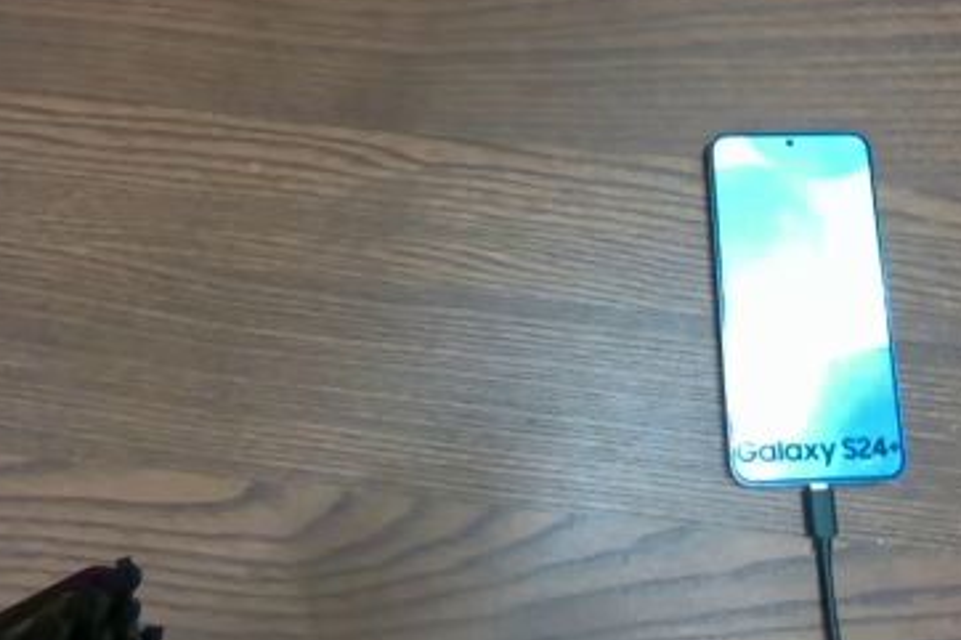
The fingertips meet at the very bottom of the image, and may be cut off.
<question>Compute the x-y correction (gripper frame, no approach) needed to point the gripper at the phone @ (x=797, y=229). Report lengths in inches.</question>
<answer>4.3 inches right, 2.5 inches down.</answer>
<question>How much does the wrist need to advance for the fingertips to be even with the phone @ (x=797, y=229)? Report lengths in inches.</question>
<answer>11.6 inches.</answer>
